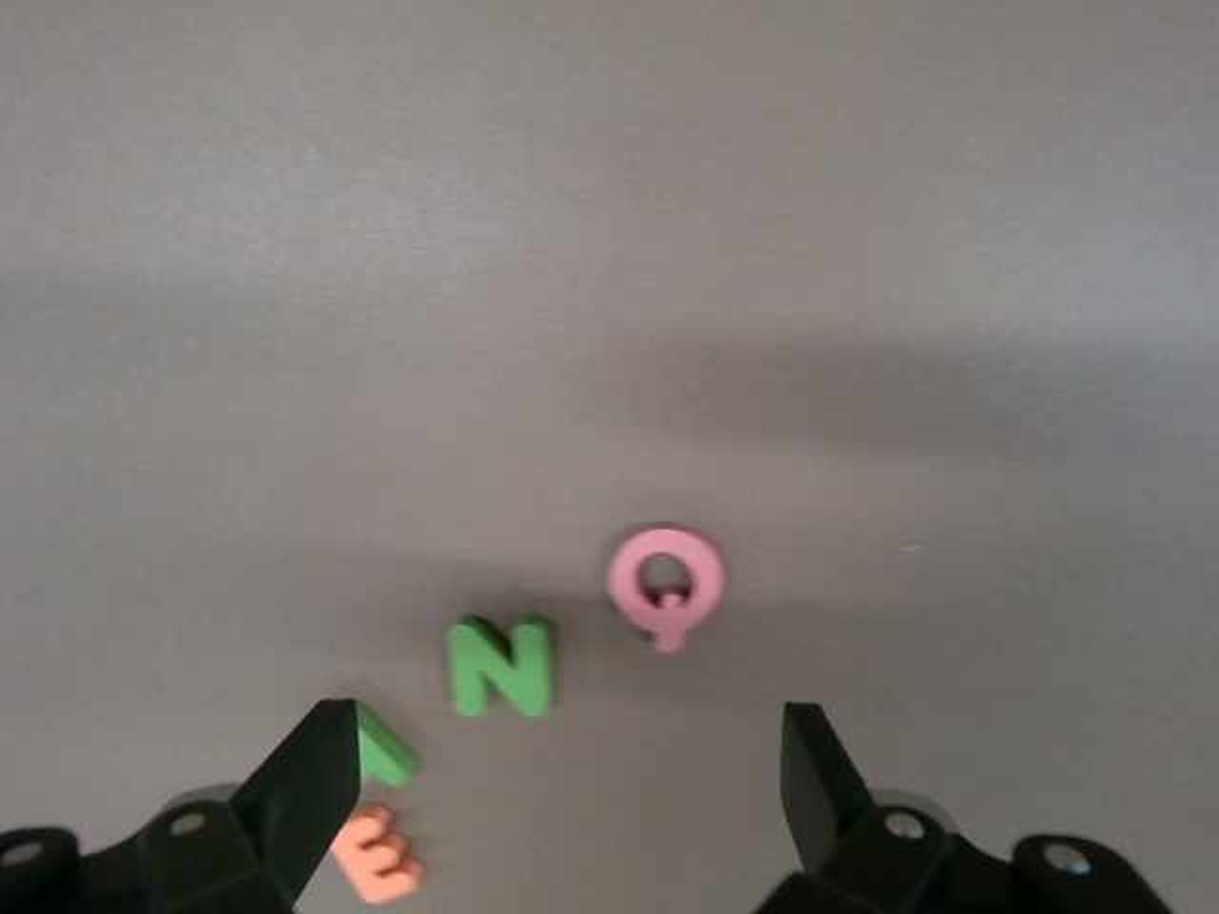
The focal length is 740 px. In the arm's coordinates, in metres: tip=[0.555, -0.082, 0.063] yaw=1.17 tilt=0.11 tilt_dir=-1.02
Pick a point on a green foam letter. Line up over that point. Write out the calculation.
Green foam letter: at (484, 661)
Where the gripper would land: (596, 621)
Offset right in the image ≈ -0.035 m
Offset up in the image ≈ -0.010 m
Image right, in the arm's axes = (cos(yaw), sin(yaw)) = (cos(1.17), sin(1.17)) = (0.390, 0.921)
Image up, in the arm's axes = (-sin(yaw), cos(yaw)) = (-0.921, 0.390)
Move = offset right * image right + offset up * image up = -0.035 * (0.390, 0.921) + (-0.010) * (-0.921, 0.390) = (-0.004, -0.036) m
New position = tip + move = (0.555, -0.082) + (-0.004, -0.036) = (0.551, -0.118) m
Distance to move = sqrt((-0.004)^2 + (-0.036)^2) = 0.036 m
Already lined up (within 0.02 m)? 0.036 >= 0.02, so no
